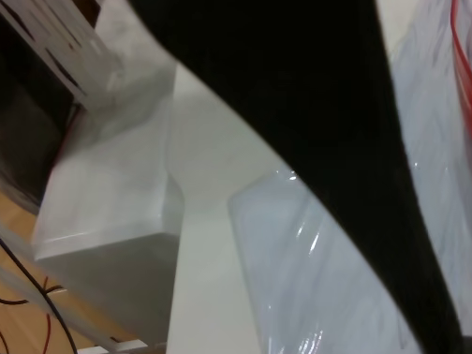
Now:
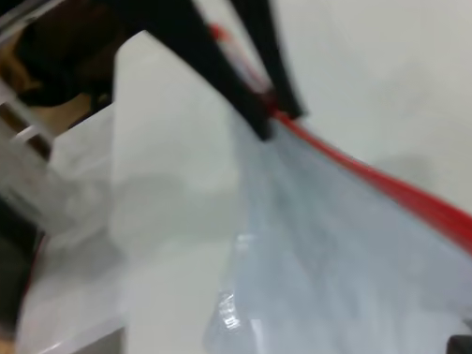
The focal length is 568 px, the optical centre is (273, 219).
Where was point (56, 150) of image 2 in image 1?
[103, 14]
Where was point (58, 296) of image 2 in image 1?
[86, 180]
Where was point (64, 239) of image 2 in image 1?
[101, 116]
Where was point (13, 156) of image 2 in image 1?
[59, 13]
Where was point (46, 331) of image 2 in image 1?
[69, 214]
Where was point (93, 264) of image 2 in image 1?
[127, 154]
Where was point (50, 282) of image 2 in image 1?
[79, 162]
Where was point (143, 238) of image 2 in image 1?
[211, 181]
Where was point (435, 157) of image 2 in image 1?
out of view
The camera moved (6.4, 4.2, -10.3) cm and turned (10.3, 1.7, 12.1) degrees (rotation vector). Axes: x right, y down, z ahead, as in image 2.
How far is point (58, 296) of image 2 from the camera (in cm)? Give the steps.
Match in image 1: (86, 180)
Lens distortion: small
With the camera's turn undone = (86, 180) rotated by (-10.3, -1.7, -12.1) degrees = (72, 325)
Disparity in y = 325 - 296 = 29 px
Pixels from centre = 325 - 219 = 106 px
Depth = (focal length * move down - pixels from centre * move ahead) / disparity = (568 * 4.2 - 106 * (-10.3)) / 29 = (2385.6 - (-1091.8)) / 29 = 3477.4 / 29 = 119.9 cm
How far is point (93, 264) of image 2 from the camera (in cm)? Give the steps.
Match in image 1: (127, 154)
Lens distortion: small
With the camera's turn undone = (127, 154) rotated by (-10.3, -1.7, -12.1) degrees = (109, 290)
Disparity in y = 290 - 264 = 26 px
Pixels from centre = 290 - 219 = 71 px
Depth = (focal length * move down - pixels from centre * move ahead) / disparity = (568 * 4.2 - 71 * (-10.3)) / 26 = (2385.6 - (-731.3)) / 26 = 3116.9 / 26 = 119.9 cm
